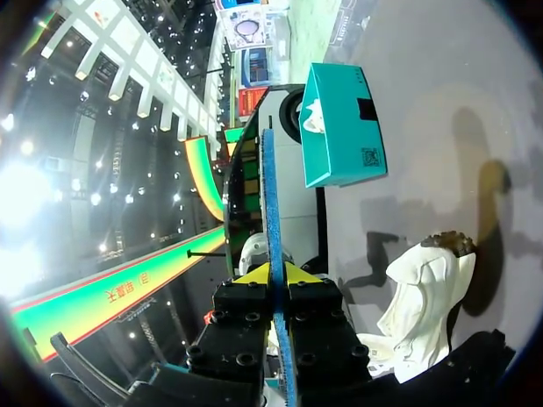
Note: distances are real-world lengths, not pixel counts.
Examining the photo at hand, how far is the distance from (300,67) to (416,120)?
500.2 cm

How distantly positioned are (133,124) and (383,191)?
23.269 feet

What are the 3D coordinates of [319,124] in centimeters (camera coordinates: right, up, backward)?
(15.6, 25.6, -55.5)

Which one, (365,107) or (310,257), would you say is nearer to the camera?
(365,107)

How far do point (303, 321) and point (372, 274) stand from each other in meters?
0.49

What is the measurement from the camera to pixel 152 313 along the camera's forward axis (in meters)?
4.65

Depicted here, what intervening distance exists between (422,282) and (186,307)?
27.394 ft

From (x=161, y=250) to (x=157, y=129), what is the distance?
4.45m

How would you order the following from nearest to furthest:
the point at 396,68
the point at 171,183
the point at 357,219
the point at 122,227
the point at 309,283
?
the point at 309,283 < the point at 396,68 < the point at 357,219 < the point at 122,227 < the point at 171,183

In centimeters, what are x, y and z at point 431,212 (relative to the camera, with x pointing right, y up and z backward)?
(25.9, -1.8, -22.0)

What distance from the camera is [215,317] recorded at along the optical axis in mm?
69

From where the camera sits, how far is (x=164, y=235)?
5967 mm

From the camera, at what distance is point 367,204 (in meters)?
0.48

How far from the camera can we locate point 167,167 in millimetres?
6238

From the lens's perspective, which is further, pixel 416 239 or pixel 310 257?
pixel 310 257

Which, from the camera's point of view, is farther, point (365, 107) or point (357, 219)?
point (357, 219)

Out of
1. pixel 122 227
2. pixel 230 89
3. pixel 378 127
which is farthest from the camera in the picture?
pixel 230 89

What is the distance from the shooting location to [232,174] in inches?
108.13

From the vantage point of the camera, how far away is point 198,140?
6.72 meters

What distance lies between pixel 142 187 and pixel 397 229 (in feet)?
22.23

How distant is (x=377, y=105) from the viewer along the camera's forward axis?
1.102 feet

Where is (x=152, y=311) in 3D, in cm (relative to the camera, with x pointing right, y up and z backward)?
(-418.1, -380.7, -468.0)

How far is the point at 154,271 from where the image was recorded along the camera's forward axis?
199.82 inches
